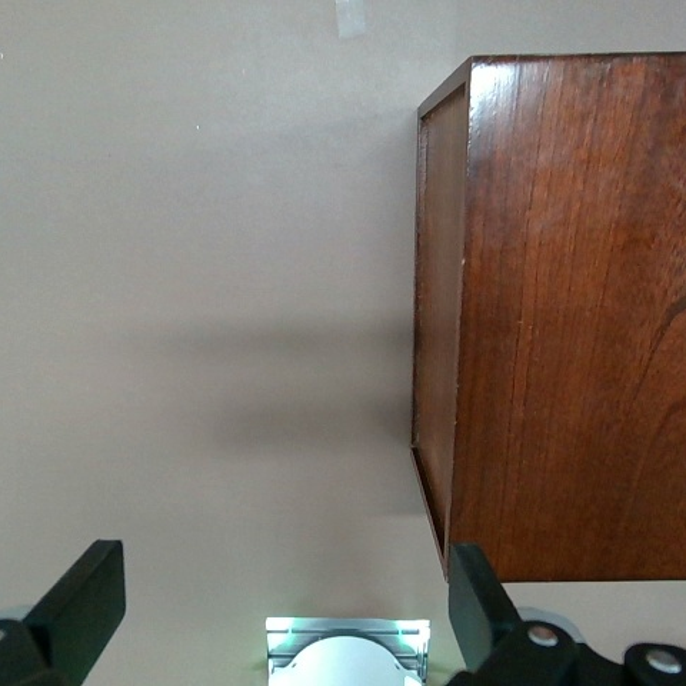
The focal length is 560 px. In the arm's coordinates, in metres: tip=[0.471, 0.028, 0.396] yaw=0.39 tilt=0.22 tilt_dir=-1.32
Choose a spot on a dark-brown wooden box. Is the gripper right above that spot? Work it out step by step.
Dark-brown wooden box: at (595, 379)
Spot straight below the gripper: (323, 288)
Offset right in the image ≈ 0.179 m
Offset up in the image ≈ -0.020 m
Image right, in the arm's axes = (cos(yaw), sin(yaw)) = (cos(0.39), sin(0.39)) = (0.925, 0.380)
Image up, in the arm's axes = (-sin(yaw), cos(yaw)) = (-0.380, 0.925)
Move = offset right × image right + offset up × image up = 0.179 × (0.925, 0.380) + (-0.020) × (-0.380, 0.925) = (0.173, 0.050) m
New position = tip + move = (0.471, 0.028) + (0.173, 0.050) = (0.644, 0.078) m
Length of the move = √(0.173² + 0.050²) = 0.180 m
Lined up (within 0.02 m)? 0.180 ≥ 0.02, so no
